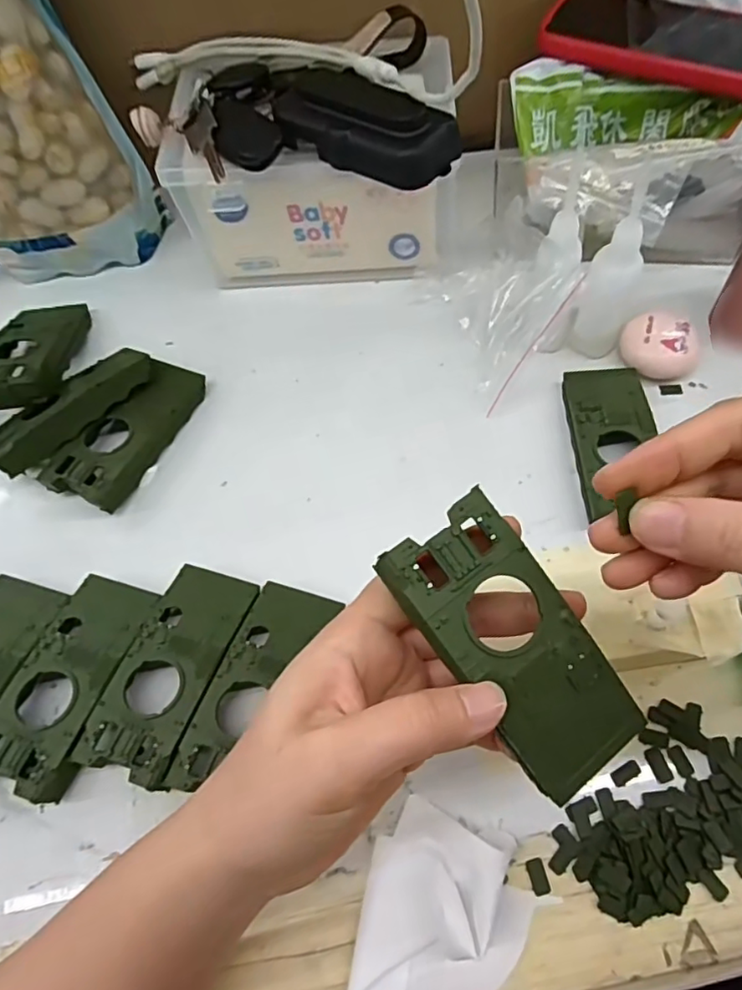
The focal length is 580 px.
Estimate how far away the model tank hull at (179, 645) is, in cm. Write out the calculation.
Edge pixels: (232, 578), (130, 781)
Actual size: about 11.3 cm
Size in pixels = sqrt((232 - 130)^2 + (781 - 578)^2) = 227 px
Depth = focal length * actual size / size in pixels = 580 * 11.3 / 227 = 28.9 cm
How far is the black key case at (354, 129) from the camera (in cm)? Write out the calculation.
Edge pixels: (274, 79), (460, 156)
Actual size: about 11.2 cm
Size in pixels = sqrt((460 - 274)^2 + (156 - 79)^2) = 201 px
Depth = focal length * actual size / size in pixels = 580 * 11.2 / 201 = 32.3 cm
